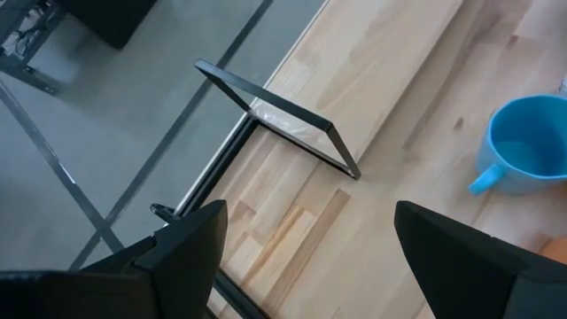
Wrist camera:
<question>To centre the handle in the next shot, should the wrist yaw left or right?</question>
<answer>Right</answer>
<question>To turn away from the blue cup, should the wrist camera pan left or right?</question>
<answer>Left</answer>
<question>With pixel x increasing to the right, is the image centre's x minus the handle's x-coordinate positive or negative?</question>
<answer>Negative</answer>
